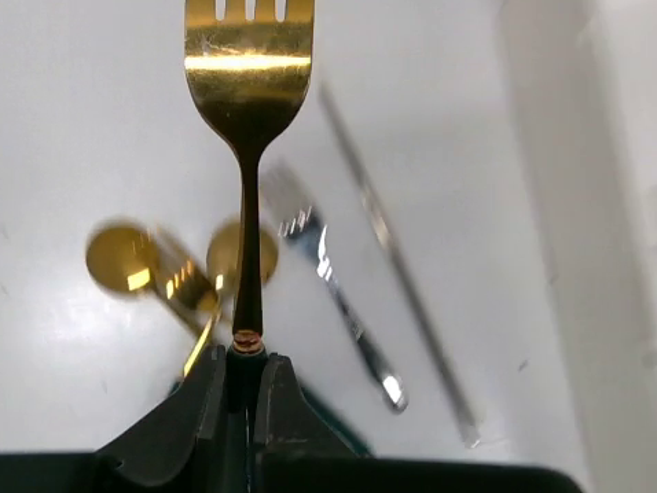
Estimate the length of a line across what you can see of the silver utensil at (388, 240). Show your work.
Real size ≈ 24.0 cm
Opposite edges: (323, 86), (476, 444)
Size in pixels = √((476 - 323)² + (444 - 86)²) = 389 px
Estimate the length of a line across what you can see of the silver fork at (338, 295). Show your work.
Real size ≈ 16.6 cm
Opposite edges: (271, 171), (400, 410)
Size in pixels = √((400 - 271)² + (410 - 171)²) = 272 px
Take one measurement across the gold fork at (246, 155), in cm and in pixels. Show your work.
Real size ≈ 7.5 cm
Opposite edges: (242, 350), (249, 21)
Size in pixels = √((249 - 242)² + (350 - 21)²) = 329 px
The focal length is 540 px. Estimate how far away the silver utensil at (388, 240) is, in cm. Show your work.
Depth = focal length × real size / size in pixels = 540 × 24.0 / 389 = 33.3 cm
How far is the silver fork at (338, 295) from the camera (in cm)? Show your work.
Depth = focal length × real size / size in pixels = 540 × 16.6 / 272 = 33.0 cm
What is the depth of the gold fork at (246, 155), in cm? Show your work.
Depth = focal length × real size / size in pixels = 540 × 7.5 / 329 = 12.3 cm
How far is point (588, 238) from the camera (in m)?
0.282
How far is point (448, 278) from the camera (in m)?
0.331
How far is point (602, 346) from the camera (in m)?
0.292
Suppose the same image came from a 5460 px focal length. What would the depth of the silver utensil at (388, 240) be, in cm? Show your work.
Depth = focal length × real size / size in pixels = 5460 × 24.0 / 389 = 336.9 cm
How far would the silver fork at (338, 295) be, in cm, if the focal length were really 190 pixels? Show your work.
Depth = focal length × real size / size in pixels = 190 × 16.6 / 272 = 11.6 cm
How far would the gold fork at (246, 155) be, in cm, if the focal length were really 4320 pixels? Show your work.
Depth = focal length × real size / size in pixels = 4320 × 7.5 / 329 = 98.5 cm
